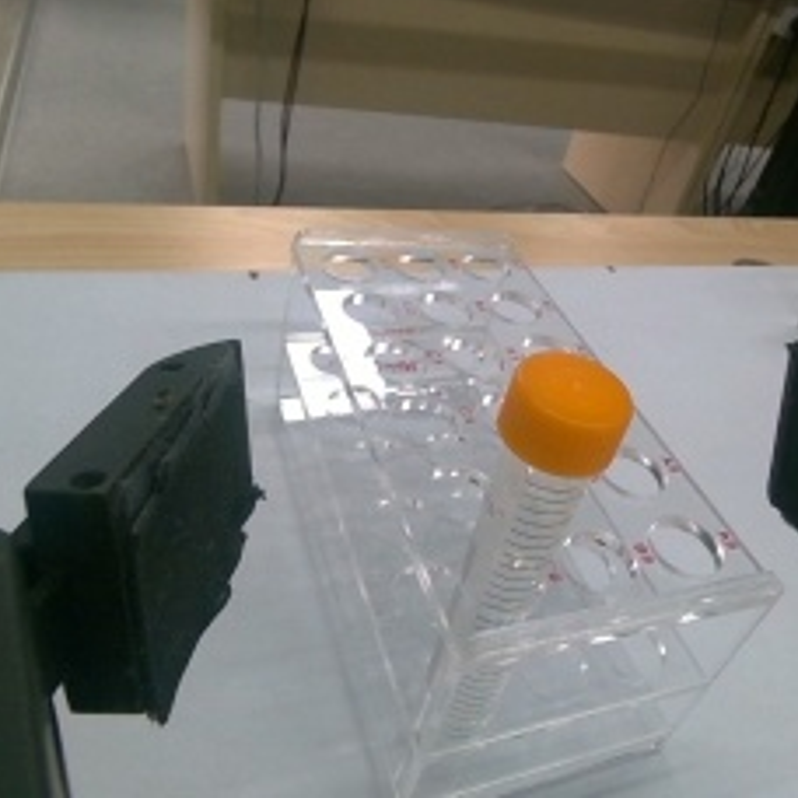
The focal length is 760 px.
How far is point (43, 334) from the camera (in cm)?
29.2
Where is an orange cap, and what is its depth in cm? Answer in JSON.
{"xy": [565, 414], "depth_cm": 12.0}
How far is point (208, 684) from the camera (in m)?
0.199
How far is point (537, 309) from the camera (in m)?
0.244
